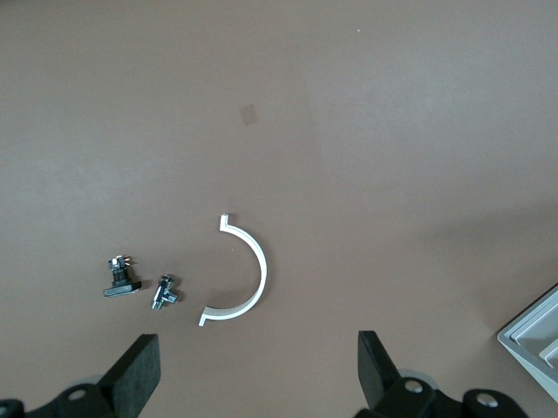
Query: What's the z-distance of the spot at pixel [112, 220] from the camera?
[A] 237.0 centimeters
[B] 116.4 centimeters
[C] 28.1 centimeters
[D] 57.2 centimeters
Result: D
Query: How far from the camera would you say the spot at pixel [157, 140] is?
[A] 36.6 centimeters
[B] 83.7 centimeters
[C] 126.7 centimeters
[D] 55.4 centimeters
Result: D
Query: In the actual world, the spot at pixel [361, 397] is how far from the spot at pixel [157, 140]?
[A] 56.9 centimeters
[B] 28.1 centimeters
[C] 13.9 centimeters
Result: A
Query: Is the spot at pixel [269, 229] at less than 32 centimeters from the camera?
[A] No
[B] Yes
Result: A
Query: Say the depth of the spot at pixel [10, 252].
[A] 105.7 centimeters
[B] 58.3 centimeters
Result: B
